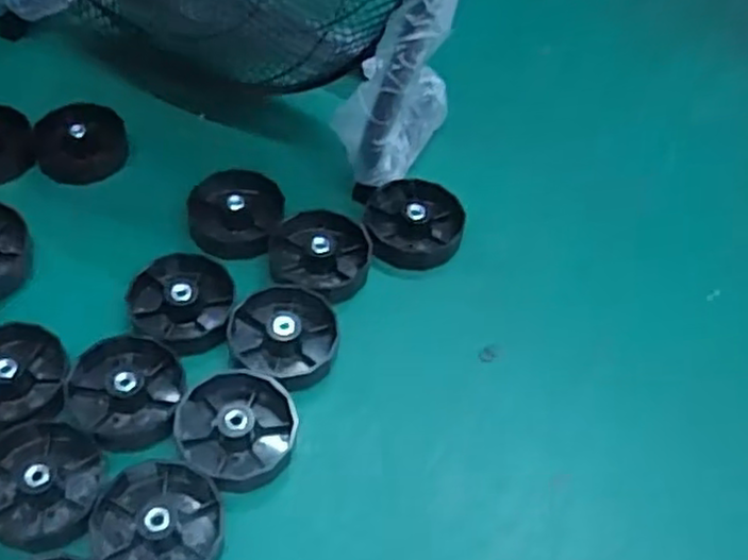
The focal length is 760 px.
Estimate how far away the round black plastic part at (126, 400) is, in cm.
44.5
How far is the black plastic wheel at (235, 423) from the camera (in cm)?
43.6
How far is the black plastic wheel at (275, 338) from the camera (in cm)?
47.4
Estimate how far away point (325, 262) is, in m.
0.50
